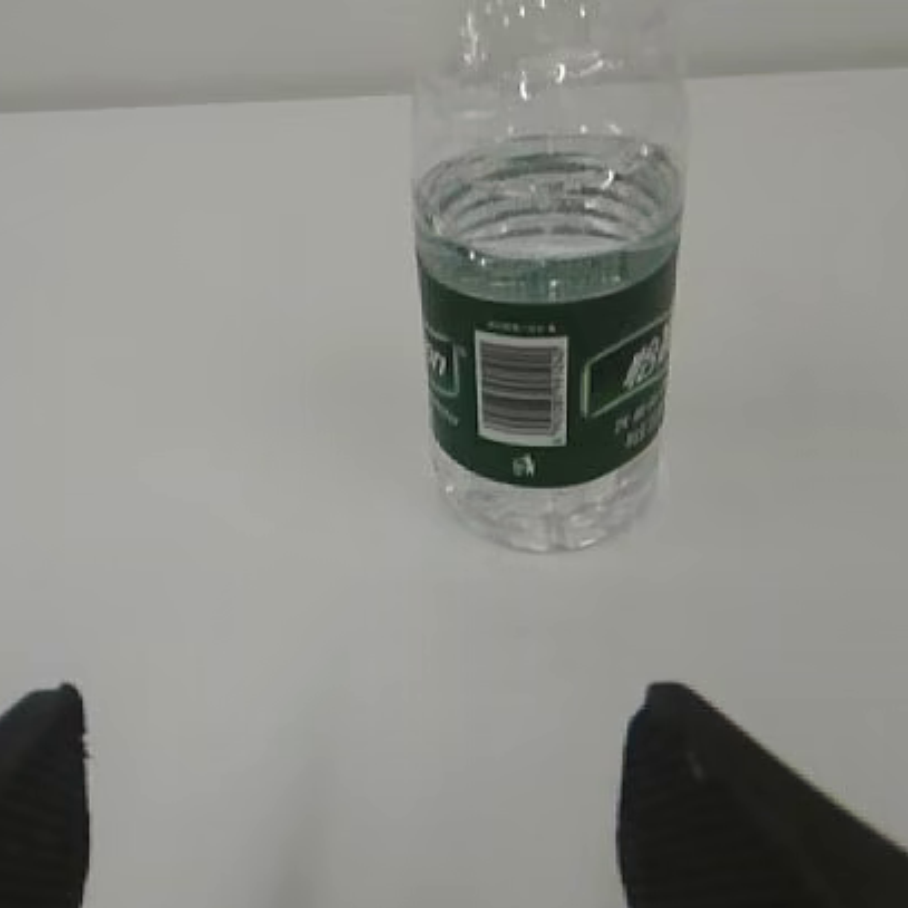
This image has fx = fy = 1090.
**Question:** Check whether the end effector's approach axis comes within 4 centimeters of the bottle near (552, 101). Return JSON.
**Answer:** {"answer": false}

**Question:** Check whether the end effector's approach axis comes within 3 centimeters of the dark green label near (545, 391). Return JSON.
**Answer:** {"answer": false}

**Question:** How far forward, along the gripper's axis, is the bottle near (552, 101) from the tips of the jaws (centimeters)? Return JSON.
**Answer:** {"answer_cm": 12.7}

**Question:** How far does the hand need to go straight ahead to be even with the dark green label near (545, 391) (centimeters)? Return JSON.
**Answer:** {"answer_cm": 13.6}

